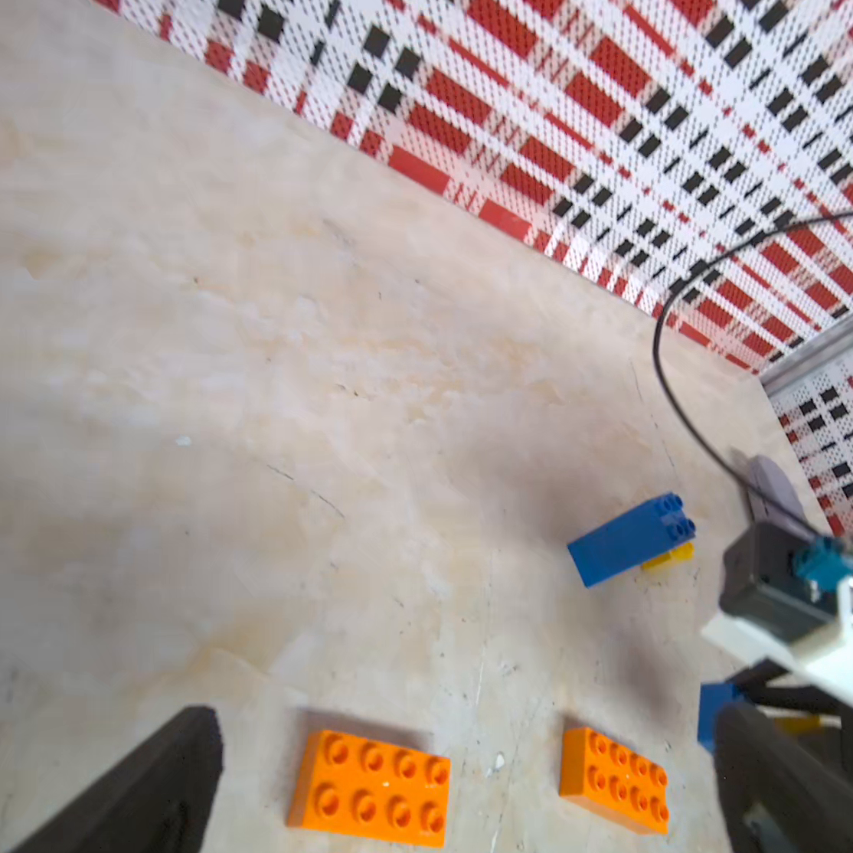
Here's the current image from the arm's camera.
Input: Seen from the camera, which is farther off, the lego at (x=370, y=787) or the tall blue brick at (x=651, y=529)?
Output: The farther one is the tall blue brick.
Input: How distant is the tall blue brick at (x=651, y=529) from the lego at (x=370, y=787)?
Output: Estimated: 21.3 centimetres.
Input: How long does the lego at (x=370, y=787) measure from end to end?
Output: Around 6.5 centimetres, longest side.
